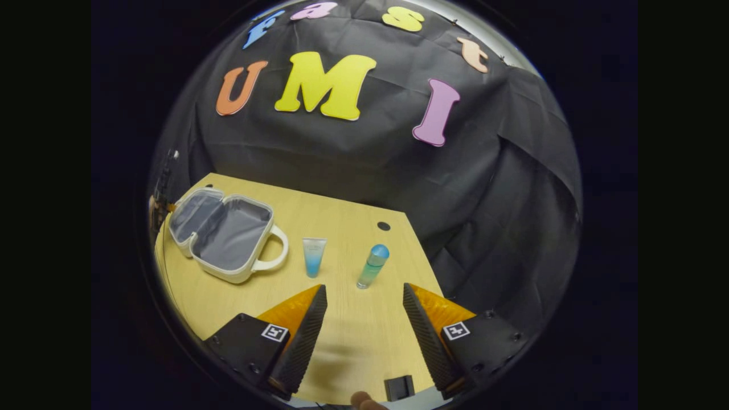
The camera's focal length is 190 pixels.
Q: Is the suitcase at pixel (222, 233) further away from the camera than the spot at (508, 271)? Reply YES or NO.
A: NO.
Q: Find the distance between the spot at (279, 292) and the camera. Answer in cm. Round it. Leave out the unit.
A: 34
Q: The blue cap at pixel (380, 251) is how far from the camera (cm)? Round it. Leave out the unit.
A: 35
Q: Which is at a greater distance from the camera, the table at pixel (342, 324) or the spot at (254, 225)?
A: spot at (254, 225)
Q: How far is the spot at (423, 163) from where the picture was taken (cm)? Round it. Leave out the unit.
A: 72
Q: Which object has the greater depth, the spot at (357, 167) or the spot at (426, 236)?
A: spot at (426, 236)
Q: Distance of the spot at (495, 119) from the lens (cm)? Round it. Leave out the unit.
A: 63
